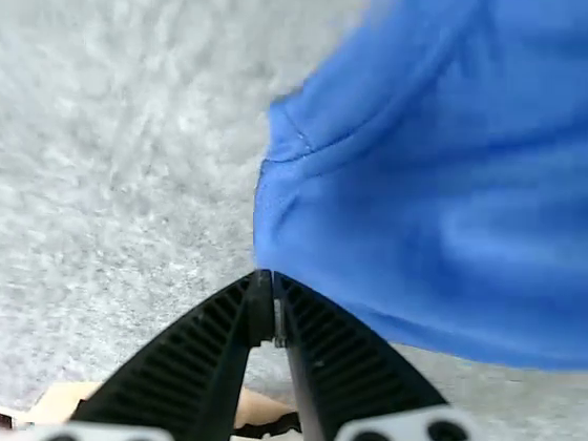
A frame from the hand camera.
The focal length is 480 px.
The z-distance from the camera to the spot at column 371, row 26 is 12.7 cm.
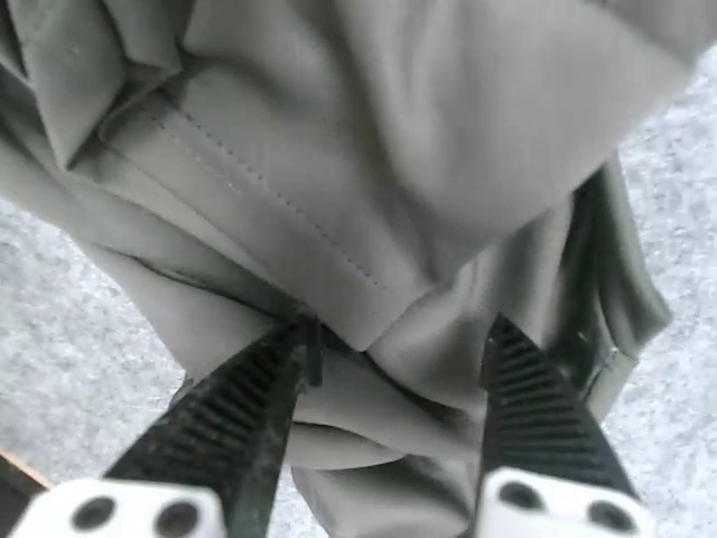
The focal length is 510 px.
The z-distance from the camera to the spot at column 305, row 458 is 14.8 cm.
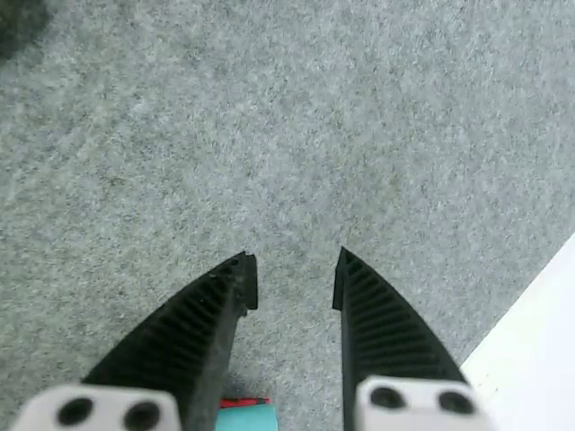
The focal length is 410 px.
The z-distance from the camera to the spot at column 450, row 175 is 32.3 cm.
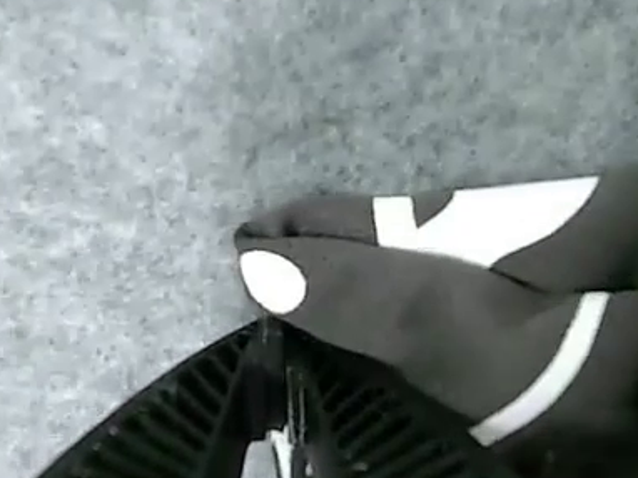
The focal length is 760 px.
The z-distance from the camera to the spot at column 408, row 249 is 11.0 cm.
